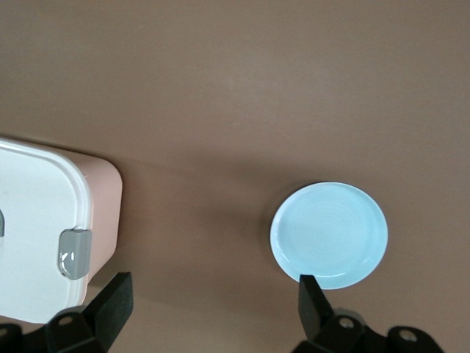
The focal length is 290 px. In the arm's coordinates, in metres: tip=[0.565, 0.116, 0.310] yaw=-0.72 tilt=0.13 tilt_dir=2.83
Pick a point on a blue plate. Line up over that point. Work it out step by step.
Blue plate: pixel (328, 233)
Where the gripper would land: (251, 182)
Gap right in the image ≈ 0.130 m
Gap up in the image ≈ -0.086 m
Image right, in the arm's axes = (cos(yaw), sin(yaw)) = (cos(-0.72), sin(-0.72)) = (0.752, -0.659)
Image up, in the arm's axes = (-sin(yaw), cos(yaw)) = (0.659, 0.752)
Move = gap right × image right + gap up × image up = 0.130 × (0.752, -0.659) + (-0.086) × (0.659, 0.752) = (0.041, -0.150) m
Target = tip + move = (0.565, 0.116) + (0.041, -0.150) = (0.606, -0.034) m
Distance to move = √(0.041² + (-0.150)²) = 0.156 m
Already lined up (within 0.02 m)? 0.156 ≥ 0.02, so no
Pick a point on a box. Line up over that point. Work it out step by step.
Box: pixel (37, 227)
Where the gripper would land: (251, 182)
Gap right in the image ≈ -0.255 m
Gap up in the image ≈ -0.031 m
Image right, in the arm's axes = (cos(yaw), sin(yaw)) = (cos(-0.72), sin(-0.72)) = (0.752, -0.659)
Image up, in the arm's axes = (-sin(yaw), cos(yaw)) = (0.659, 0.752)
Move = gap right × image right + gap up × image up = -0.255 × (0.752, -0.659) + (-0.031) × (0.659, 0.752) = (-0.212, 0.145) m
Target = tip + move = (0.565, 0.116) + (-0.212, 0.145) = (0.353, 0.261) m
Distance to move = √((-0.212)² + 0.145²) = 0.257 m
Already lined up (within 0.02 m)? 0.257 ≥ 0.02, so no
